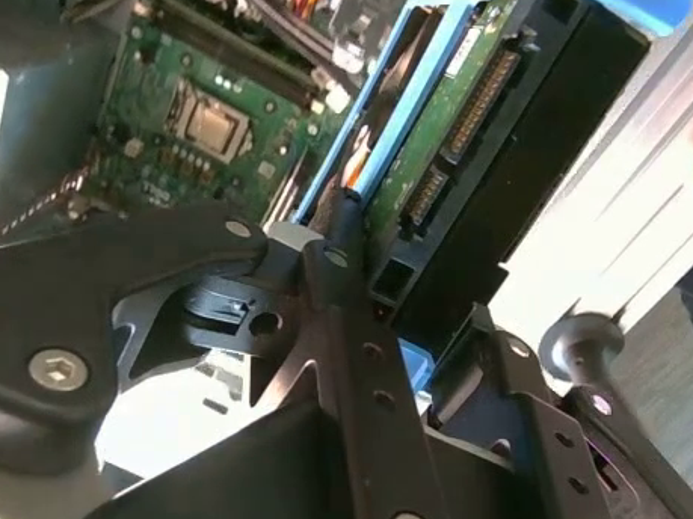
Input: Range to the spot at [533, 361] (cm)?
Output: 12 cm.
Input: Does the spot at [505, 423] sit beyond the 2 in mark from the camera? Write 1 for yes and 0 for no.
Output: 1
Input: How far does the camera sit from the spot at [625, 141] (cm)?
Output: 49 cm.
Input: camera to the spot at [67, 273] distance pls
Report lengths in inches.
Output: 3 in.
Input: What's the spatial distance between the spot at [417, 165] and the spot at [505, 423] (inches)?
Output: 2 in.
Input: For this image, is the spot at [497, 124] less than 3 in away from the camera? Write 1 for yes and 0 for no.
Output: 0
